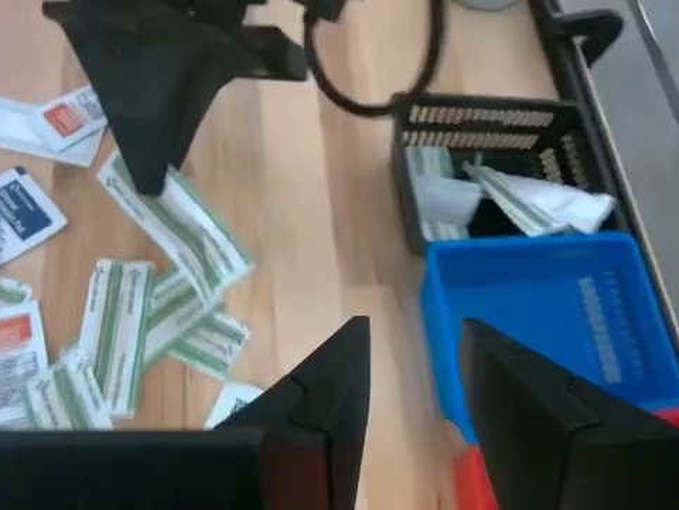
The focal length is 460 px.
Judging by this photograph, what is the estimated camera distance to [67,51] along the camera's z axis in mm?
331

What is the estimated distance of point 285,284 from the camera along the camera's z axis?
0.301 m

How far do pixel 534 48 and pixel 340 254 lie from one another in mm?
291

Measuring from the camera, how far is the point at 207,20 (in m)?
0.207

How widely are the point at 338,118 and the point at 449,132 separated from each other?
0.279 feet

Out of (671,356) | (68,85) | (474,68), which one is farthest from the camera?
(474,68)

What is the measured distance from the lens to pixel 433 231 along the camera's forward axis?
31.3 centimetres

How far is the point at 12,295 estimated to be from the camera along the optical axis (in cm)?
27.0

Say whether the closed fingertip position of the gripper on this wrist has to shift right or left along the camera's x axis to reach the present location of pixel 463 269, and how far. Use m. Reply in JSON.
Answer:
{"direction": "right", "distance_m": 0.063}

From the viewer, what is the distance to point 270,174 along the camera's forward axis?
32.7 centimetres

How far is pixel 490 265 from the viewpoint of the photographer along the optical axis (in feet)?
0.981

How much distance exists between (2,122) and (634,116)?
2.016 meters

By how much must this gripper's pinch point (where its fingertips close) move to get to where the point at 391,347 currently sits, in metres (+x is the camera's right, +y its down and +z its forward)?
(0.016, 0.042, 0.191)

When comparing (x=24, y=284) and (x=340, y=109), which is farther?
(x=340, y=109)

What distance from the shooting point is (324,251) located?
1.031ft

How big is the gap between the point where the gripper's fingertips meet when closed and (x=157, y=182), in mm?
151

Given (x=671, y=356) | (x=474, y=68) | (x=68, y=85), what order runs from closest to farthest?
(x=671, y=356) → (x=68, y=85) → (x=474, y=68)

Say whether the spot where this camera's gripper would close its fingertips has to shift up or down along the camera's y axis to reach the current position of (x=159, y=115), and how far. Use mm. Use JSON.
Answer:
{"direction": "up", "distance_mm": 77}

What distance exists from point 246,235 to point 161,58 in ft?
0.441

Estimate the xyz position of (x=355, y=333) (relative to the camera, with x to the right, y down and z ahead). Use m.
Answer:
(0.004, 0.016, 0.095)

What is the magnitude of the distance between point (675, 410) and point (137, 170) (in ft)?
1.060

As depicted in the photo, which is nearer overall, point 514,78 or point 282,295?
point 282,295

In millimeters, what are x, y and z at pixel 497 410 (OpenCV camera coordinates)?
(28, 28, 80)

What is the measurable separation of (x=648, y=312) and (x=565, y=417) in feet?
0.923

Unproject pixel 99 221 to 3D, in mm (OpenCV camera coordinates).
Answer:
(-148, -21, 294)

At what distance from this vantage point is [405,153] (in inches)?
11.69

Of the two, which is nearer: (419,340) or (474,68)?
(419,340)
